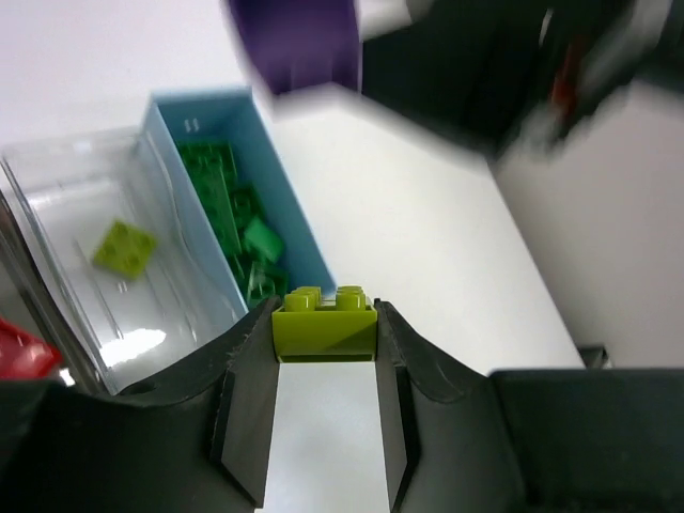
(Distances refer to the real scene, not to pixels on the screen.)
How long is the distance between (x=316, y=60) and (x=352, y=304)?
0.072m

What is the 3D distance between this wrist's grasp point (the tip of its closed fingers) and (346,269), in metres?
0.261

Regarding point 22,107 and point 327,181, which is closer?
point 22,107

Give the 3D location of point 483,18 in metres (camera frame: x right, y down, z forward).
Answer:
(0.052, -0.090, 0.156)

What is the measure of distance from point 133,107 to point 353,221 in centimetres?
22.0

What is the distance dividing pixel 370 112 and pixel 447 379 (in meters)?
0.455

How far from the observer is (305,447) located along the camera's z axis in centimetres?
33.9

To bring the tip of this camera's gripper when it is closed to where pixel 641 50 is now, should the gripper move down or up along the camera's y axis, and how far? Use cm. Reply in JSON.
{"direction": "up", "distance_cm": 6.6}

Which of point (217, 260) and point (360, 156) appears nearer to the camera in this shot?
point (217, 260)

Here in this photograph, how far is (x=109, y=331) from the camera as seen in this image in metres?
0.282

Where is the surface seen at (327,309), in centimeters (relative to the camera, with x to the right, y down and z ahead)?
(-0.6, 1.7, 13.6)

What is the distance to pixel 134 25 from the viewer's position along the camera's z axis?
1.147ft

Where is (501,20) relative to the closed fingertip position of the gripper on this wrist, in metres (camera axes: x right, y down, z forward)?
(0.065, -0.107, 0.007)

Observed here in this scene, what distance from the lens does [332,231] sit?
1.357 ft

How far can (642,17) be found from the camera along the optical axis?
0.088 m

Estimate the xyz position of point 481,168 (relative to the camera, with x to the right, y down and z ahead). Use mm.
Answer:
(193, -126, 595)

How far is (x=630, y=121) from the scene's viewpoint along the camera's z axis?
49.7cm

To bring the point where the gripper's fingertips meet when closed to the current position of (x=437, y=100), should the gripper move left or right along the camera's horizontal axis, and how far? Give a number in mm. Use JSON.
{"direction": "right", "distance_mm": 41}

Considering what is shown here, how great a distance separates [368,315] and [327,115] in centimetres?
36.5

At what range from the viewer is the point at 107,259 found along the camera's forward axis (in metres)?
0.274

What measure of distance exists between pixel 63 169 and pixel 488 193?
49.9 cm

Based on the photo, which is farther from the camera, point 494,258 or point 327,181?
point 494,258

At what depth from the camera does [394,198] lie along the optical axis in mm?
477

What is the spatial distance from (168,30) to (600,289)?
24.69 inches

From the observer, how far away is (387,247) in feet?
1.476

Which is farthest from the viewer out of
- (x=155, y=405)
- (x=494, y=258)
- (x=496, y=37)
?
(x=494, y=258)

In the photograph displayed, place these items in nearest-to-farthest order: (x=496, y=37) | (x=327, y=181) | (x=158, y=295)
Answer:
(x=496, y=37)
(x=158, y=295)
(x=327, y=181)
